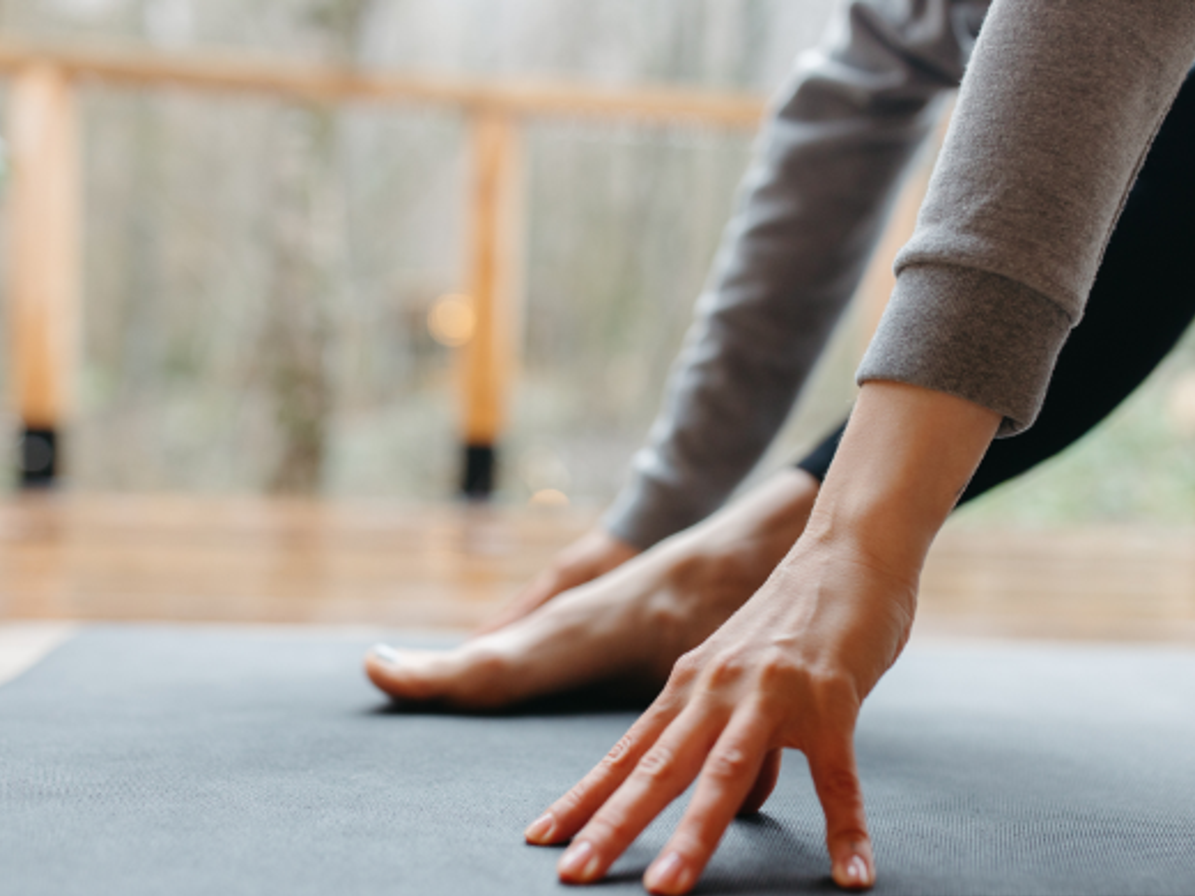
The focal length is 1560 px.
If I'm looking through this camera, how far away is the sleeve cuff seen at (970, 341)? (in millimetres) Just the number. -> 723
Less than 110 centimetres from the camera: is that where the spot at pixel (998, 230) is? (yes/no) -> yes
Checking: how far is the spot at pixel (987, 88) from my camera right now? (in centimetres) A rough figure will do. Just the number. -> 75
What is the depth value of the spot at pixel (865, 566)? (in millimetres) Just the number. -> 726
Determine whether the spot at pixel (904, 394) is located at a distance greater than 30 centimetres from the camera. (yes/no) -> yes
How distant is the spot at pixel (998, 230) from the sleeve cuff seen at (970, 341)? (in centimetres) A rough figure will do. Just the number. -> 5
